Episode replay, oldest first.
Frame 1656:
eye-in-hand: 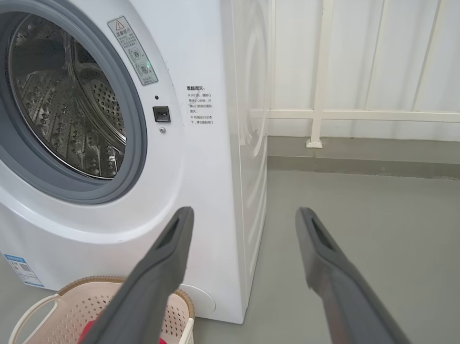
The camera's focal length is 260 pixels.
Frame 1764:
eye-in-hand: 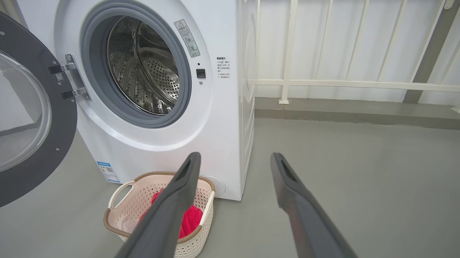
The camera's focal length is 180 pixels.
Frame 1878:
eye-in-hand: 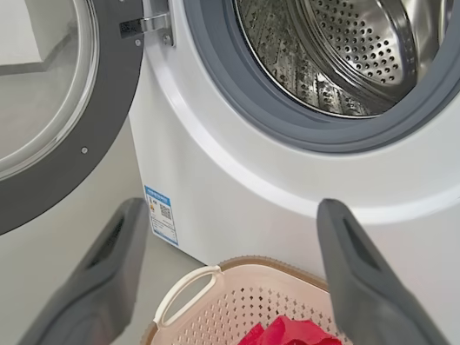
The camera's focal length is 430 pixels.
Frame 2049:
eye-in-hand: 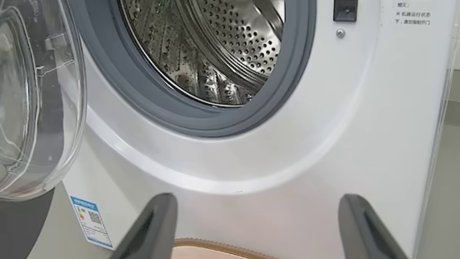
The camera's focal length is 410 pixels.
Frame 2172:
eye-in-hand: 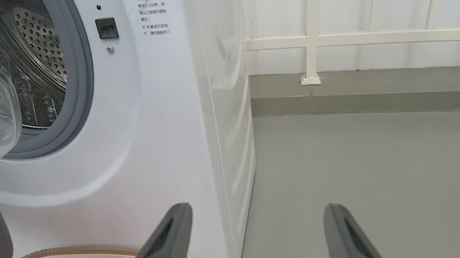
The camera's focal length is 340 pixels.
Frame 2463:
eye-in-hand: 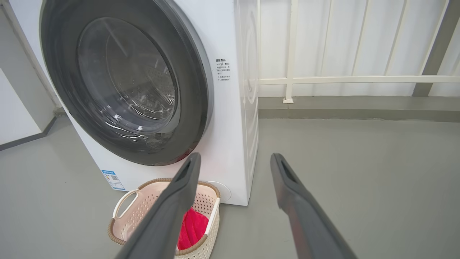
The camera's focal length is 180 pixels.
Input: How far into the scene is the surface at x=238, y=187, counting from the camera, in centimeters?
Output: 59.7
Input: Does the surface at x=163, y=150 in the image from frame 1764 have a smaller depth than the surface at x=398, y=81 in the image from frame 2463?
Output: yes
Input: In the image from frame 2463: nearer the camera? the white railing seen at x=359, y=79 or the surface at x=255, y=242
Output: surface at x=255, y=242
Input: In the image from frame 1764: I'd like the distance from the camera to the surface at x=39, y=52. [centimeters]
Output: 43.7
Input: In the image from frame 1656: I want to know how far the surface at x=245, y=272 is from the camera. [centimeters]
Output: 51.6
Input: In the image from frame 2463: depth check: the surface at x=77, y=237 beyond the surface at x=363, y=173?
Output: no
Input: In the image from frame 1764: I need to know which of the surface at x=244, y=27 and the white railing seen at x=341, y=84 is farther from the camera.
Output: white railing seen at x=341, y=84
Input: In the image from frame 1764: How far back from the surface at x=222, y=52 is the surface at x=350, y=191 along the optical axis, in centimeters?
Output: 30.6
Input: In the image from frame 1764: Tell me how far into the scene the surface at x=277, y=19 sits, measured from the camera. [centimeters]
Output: 112.5
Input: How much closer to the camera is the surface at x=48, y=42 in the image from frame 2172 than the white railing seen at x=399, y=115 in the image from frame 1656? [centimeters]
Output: 29.6
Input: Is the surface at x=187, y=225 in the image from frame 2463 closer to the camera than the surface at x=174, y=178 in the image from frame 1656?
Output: no
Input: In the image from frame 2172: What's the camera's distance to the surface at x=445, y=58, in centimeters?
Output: 134.9
